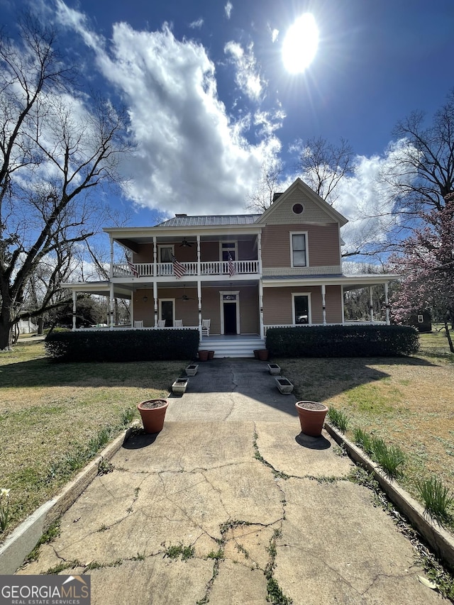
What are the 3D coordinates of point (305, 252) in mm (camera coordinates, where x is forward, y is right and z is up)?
(15555, 4758, 3014)

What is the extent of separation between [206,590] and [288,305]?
14.1 m

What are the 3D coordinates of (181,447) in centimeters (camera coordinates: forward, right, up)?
(446, -78, -252)

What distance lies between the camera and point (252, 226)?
1408 centimetres

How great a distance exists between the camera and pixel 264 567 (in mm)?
2271

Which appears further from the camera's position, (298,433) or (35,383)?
(35,383)

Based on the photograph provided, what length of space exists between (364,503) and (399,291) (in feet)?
56.9

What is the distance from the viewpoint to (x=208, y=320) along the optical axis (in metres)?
15.9

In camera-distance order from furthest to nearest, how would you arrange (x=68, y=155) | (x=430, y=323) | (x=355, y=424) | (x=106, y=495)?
(x=430, y=323)
(x=68, y=155)
(x=355, y=424)
(x=106, y=495)

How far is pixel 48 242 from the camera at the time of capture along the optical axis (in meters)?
18.9

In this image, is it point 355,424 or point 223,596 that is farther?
point 355,424

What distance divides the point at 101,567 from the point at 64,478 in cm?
149

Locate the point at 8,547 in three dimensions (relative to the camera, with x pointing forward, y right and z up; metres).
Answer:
(2.31, -1.97, -2.20)

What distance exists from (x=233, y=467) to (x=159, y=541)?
1.49 metres

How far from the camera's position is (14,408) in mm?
6152

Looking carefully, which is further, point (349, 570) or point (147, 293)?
point (147, 293)

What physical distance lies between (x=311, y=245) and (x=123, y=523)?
607 inches

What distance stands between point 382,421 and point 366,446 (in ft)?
5.06

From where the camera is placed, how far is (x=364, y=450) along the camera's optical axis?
405 cm

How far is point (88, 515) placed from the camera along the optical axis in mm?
2941

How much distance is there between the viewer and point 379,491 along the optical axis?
3.25 meters

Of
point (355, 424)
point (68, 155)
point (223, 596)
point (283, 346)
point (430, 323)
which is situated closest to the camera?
point (223, 596)

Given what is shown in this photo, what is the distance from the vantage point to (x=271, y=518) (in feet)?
9.27
